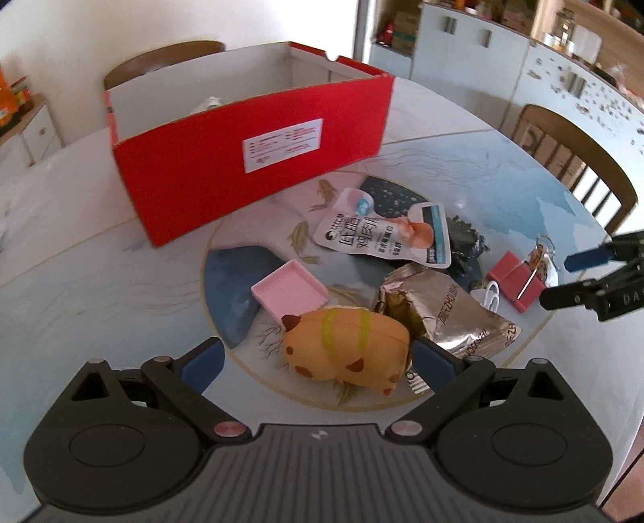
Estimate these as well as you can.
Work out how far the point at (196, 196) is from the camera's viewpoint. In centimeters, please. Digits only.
23.7

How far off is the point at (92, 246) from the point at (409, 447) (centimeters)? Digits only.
32.1

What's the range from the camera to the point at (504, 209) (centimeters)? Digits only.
31.1

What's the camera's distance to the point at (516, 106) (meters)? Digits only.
1.497

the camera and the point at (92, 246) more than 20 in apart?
No.

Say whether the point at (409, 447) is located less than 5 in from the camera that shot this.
Yes.

